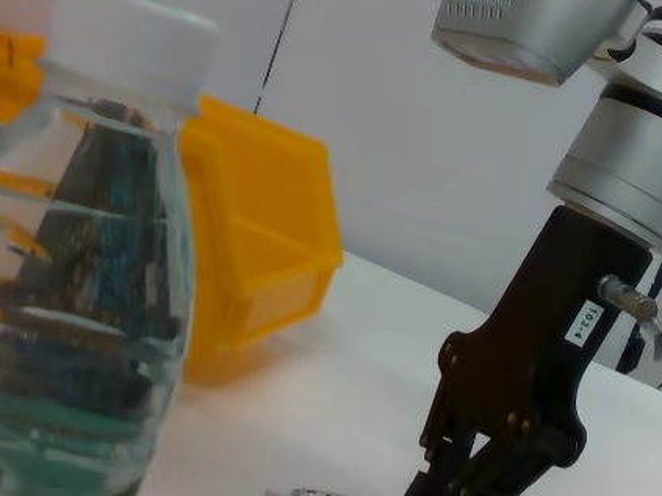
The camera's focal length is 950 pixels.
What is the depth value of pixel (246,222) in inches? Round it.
22
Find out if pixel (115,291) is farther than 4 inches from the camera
yes
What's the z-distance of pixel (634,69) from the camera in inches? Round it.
15
